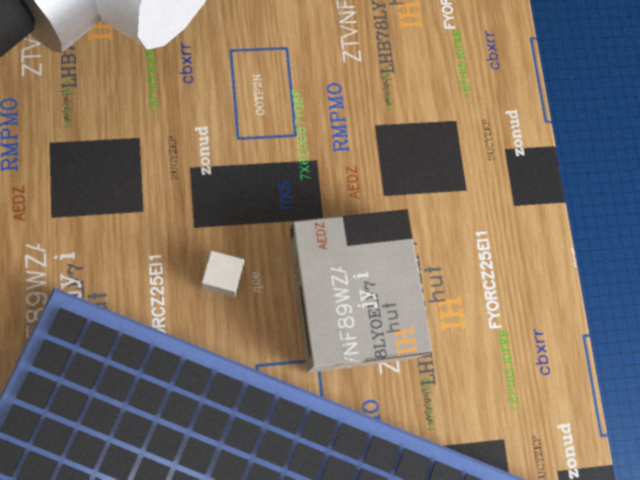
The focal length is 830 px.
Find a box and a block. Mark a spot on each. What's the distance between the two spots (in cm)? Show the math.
Box: at (358, 290), depth ≈ 46.7 cm
Block: at (222, 274), depth ≈ 47.7 cm
Offset in the image plane ≈ 7.8 cm
Depth offset = 47.7 - 46.7 = 1.0 cm
Total distance = sqrt(offset in the image plane^2 + depth offset^2) = sqrt(7.8^2 + 1.0^2) = 7.9 cm
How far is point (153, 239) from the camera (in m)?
0.497
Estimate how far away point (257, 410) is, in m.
0.463
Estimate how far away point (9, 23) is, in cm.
41.7
